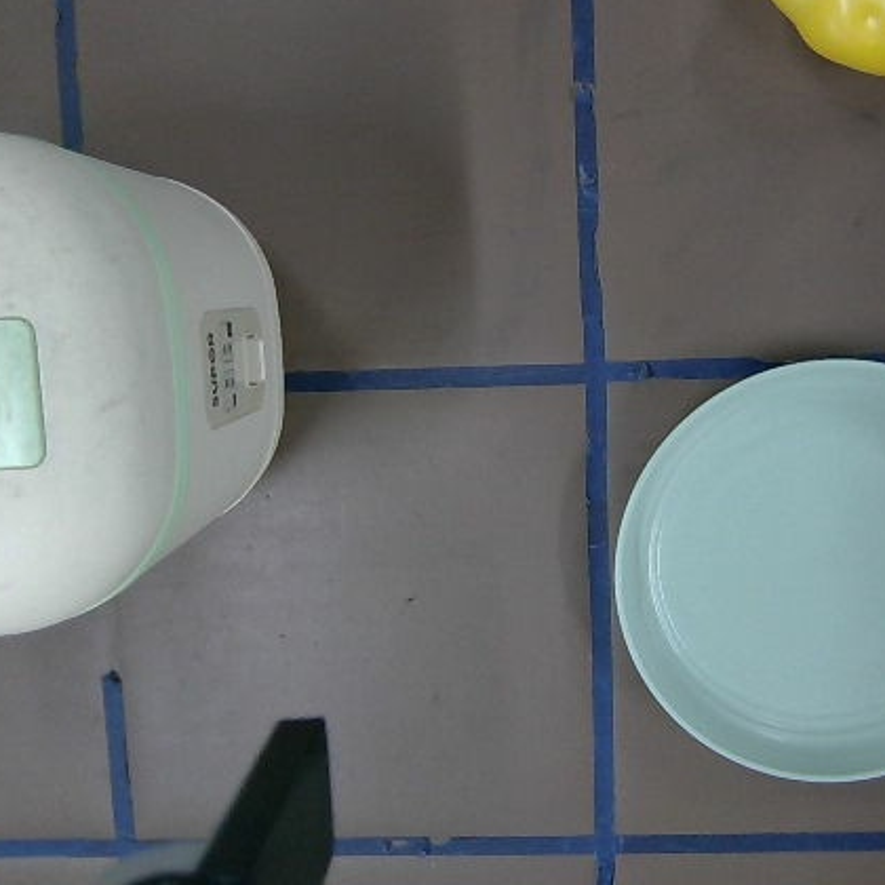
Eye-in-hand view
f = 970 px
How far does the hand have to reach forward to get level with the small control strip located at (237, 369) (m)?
The small control strip located at (237, 369): 0.22 m.
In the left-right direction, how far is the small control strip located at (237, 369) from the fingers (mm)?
It's 132 mm to the left.
